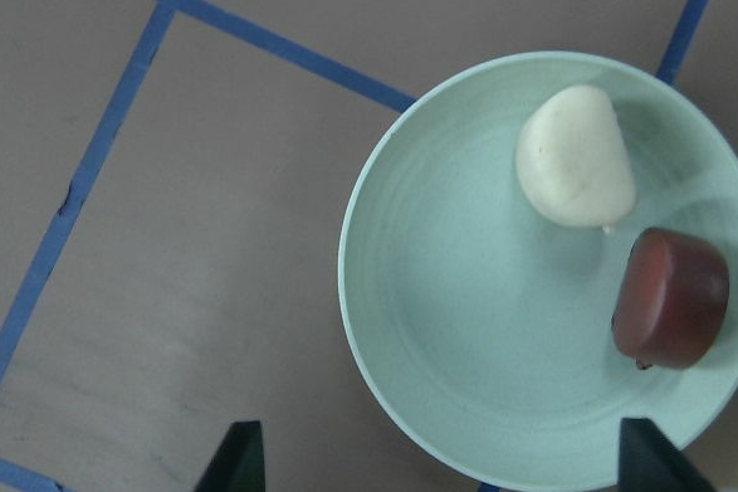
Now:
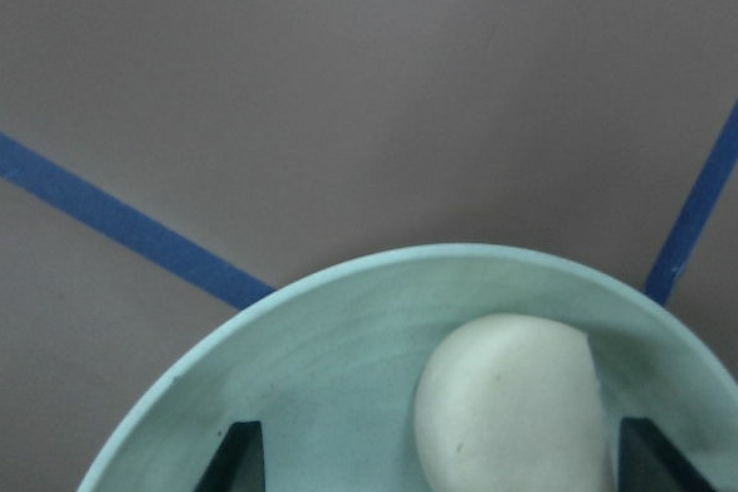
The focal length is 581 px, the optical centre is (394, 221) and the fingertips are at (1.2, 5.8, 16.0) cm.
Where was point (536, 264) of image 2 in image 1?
[576, 60]
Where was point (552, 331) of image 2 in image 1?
[588, 91]
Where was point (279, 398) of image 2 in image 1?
[439, 160]
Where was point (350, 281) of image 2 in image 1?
[468, 83]
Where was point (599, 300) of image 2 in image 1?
[618, 80]
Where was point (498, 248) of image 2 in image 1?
[553, 53]
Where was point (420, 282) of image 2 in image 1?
[510, 83]
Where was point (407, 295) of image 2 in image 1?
[503, 94]
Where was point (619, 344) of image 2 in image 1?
[635, 111]
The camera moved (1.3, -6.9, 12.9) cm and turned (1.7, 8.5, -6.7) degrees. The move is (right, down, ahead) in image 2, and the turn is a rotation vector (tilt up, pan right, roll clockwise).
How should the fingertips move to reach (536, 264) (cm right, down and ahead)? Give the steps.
Same point in image 1: (576, 60)
Lens distortion: small
Corrected for the turn = (576, 60) rotated by (-1.7, -8.5, 6.7) degrees = (500, 100)
Shift in y = 100 − 264 = -164 px
Pixels from centre = 100 − 221 = -121 px
Depth = (focal length × move down − pixels from centre × move ahead) ÷ shift = (581 × (-6.9) − (-121) × 12.9) ÷ (-164) = (-4008.9 − (-1560.9)) ÷ (-164) = -2448 ÷ (-164) = 14.9 cm
Right of the camera = (x − centre x) × depth ÷ focal length = (536 − 394) × 14.9 ÷ 581 = 3.6 cm
Down from the camera = (y − centre y) × depth ÷ focal length = (264 − 221) × 14.9 ÷ 581 = 1.1 cm
Offset = (right, down, depth) − fingertips = (3.6, 1.1, 14.9) − (1.2, 5.8, 16.0) = (2.4, -4.7, -1.1) cm
If I closed now, would that point be between the fingertips? no
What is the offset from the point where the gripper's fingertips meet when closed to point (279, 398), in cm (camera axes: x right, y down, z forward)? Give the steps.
Same point in image 1: (439, 160)
Lens distortion: small
Corrected for the turn = (439, 160) rotated by (-1.7, -8.5, 6.7) degrees = (359, 178)
Shift in y = 178 − 398 = -220 px
Pixels from centre = 178 − 221 = -43 px
Depth = (focal length × move down − pixels from centre × move ahead) ÷ shift = (581 × (-6.9) − (-43) × 12.9) ÷ (-220) = (-4008.9 − (-554.7)) ÷ (-220) = -3454.2 ÷ (-220) = 15.7 cm
Right of the camera = (x − centre x) × depth ÷ focal length = (279 − 394) × 15.7 ÷ 581 = -3.1 cm
Down from the camera = (y − centre y) × depth ÷ focal length = (398 − 221) × 15.7 ÷ 581 = 4.8 cm
Offset = (right, down, depth) − fingertips = (-3.1, 4.8, 15.7) − (1.2, 5.8, 16.0) = (-4.3, -1.0, -0.3) cm
If I closed now, would that point be between the fingertips? maybe
